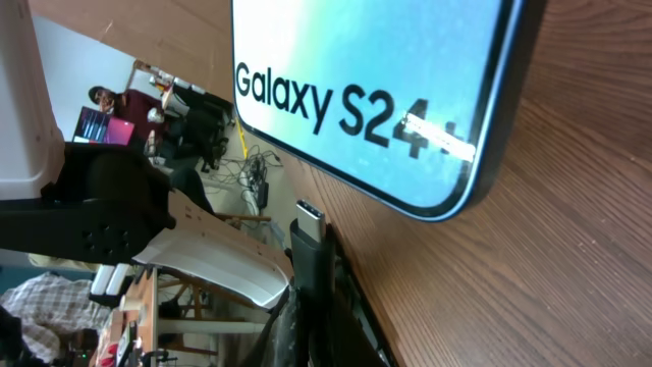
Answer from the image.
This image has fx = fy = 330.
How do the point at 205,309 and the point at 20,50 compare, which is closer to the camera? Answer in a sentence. The point at 20,50 is nearer.
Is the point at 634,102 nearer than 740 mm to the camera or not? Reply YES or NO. YES
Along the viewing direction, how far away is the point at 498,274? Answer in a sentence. It's roughly 384 mm from the lens.
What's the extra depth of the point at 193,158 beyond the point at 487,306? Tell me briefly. About 3051 mm further away.
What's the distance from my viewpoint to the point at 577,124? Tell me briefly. 364 mm, roughly.
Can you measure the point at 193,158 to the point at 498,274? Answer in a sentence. I'd say 3443 mm.
